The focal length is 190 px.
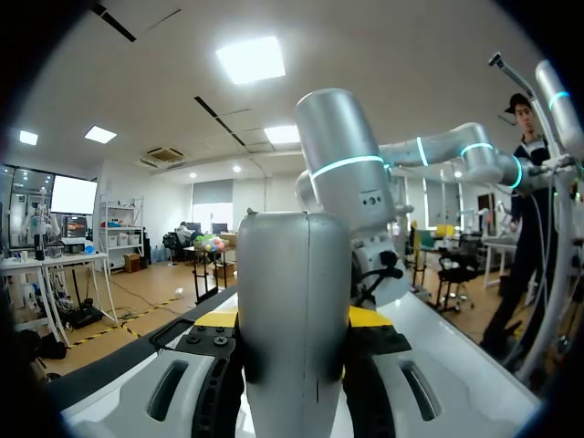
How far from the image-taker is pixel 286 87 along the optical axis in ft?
6.087

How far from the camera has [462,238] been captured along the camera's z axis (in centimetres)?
202.2

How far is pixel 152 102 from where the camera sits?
5.111 feet

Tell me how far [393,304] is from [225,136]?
350.6cm

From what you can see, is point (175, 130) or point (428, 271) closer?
point (175, 130)

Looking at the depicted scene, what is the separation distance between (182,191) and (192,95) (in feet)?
13.471

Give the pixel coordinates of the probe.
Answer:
(292,311)

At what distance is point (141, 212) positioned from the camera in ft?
11.987

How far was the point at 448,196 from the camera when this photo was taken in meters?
4.026

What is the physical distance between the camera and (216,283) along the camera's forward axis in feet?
8.990

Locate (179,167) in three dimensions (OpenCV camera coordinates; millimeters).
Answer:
(-2900, -1443, 3993)

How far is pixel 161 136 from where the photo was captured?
248.8cm

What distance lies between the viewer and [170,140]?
2.695m

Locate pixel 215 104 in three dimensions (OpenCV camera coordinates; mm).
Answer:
(-1064, -1598, 2018)

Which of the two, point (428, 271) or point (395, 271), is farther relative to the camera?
point (428, 271)

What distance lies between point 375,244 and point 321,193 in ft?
0.275

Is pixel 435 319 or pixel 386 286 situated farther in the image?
pixel 435 319

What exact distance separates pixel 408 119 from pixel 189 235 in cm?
539.1
